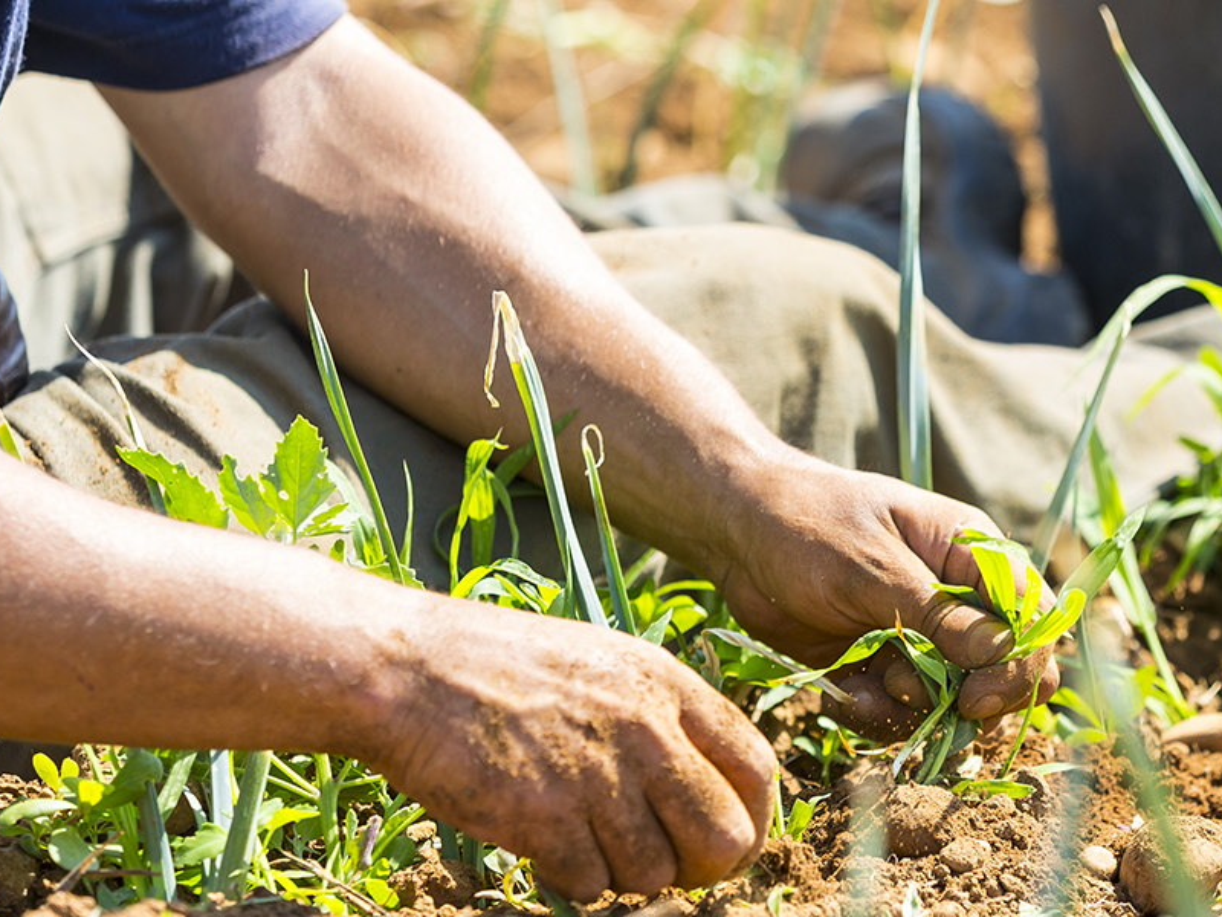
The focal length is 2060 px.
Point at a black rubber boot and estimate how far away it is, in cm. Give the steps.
Position in the image: (950, 207)
Opposite edges: (807, 101), (1086, 338)
Apparent size = √((1086 - 807)² + (338 - 101)²) = 366 px
Real size ≈ 21.6 cm
Distance = focal length · real size / apparent size = 2060 · 21.6 / 366 = 121.6 cm
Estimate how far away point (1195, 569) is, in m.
0.813
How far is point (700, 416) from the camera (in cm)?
64.8
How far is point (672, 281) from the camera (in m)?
0.730
